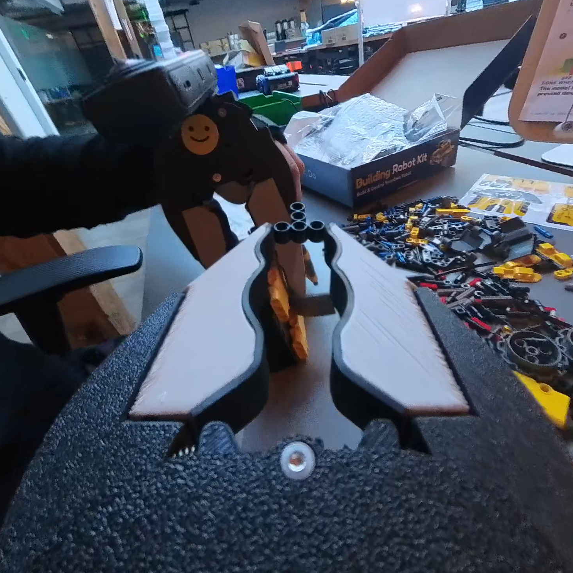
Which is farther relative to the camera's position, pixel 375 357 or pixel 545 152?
pixel 545 152

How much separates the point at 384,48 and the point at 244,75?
0.72 meters

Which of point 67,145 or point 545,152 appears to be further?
point 545,152

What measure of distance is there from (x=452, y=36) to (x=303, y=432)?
778mm

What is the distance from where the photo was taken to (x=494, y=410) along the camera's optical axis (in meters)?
0.06

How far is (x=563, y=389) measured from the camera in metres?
0.20

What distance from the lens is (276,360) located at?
24.6cm

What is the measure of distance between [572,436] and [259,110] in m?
0.70

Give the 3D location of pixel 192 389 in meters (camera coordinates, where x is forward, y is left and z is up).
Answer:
(0.070, 0.020, -0.021)

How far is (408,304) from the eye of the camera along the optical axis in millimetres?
89

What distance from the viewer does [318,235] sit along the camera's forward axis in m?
0.14

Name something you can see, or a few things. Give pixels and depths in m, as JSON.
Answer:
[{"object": "black connector", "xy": [298, 226], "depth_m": 0.147}]

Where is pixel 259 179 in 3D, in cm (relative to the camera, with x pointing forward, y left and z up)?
(21.7, 1.8, 7.6)

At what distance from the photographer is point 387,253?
338mm

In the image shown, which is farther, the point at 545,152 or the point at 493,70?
the point at 545,152

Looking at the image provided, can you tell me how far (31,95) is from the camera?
4.05 metres

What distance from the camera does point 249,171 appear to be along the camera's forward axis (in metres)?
0.22

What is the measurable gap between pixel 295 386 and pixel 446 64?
0.69m
